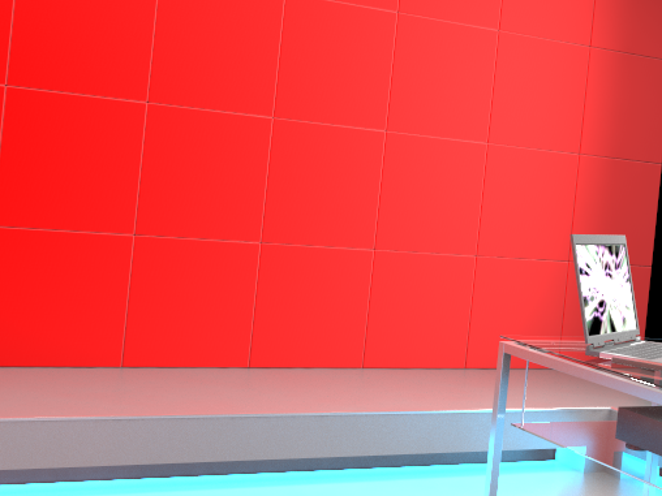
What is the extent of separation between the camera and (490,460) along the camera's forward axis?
296cm

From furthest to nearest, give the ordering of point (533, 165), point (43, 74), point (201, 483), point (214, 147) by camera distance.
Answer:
1. point (533, 165)
2. point (214, 147)
3. point (43, 74)
4. point (201, 483)

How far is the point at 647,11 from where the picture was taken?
5.30m

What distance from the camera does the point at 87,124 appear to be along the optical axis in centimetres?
433

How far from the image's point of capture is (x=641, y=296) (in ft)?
17.9

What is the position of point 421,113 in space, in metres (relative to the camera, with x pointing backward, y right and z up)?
(-4.88, 0.38, 0.57)

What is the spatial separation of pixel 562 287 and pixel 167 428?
2.22 meters

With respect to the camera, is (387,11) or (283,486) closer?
(283,486)

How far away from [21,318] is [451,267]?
1773mm

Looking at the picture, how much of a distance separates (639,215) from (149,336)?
93.6 inches

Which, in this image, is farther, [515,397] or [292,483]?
[515,397]

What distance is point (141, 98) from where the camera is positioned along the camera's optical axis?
440cm

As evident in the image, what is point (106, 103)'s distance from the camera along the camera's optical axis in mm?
4352

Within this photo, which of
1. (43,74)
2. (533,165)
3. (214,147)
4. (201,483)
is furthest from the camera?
(533,165)

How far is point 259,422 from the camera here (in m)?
3.86

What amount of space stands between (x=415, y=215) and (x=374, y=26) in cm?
81

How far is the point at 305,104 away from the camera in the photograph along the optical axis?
466 cm

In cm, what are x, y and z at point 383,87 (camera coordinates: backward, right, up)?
(-480, 22, 67)

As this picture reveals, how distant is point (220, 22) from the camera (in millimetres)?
4491

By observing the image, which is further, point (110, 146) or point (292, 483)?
point (110, 146)

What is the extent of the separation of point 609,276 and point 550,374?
2.37 metres

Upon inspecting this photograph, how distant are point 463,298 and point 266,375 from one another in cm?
100

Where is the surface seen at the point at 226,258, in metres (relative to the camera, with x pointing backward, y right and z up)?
(-4.60, -0.40, -0.04)
